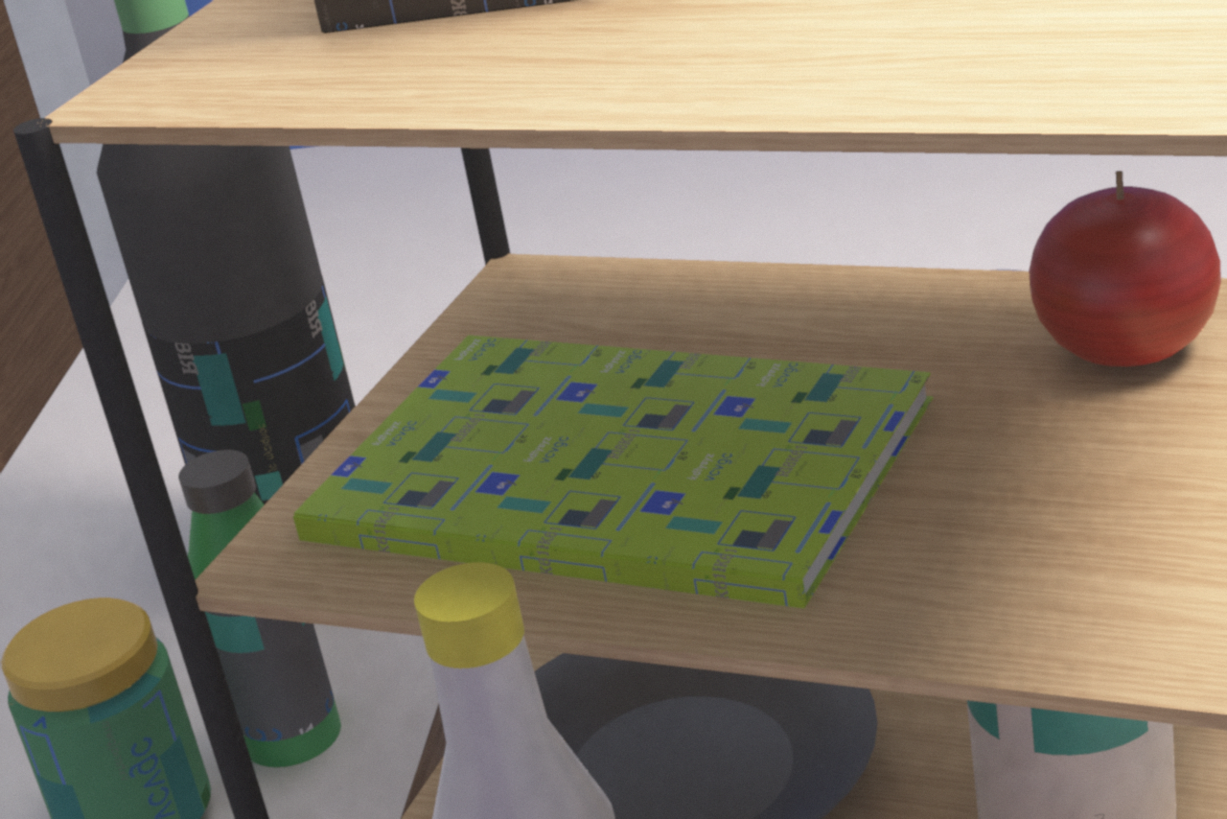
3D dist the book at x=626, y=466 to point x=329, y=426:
31.0 centimetres.
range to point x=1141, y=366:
77.3 centimetres.
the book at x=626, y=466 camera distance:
74.9 centimetres.
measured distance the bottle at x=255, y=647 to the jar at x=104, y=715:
7.6 centimetres.
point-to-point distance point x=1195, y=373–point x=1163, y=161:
61.7 centimetres.
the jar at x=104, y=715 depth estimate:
87.1 centimetres.
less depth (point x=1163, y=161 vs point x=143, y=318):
Point x=143, y=318.
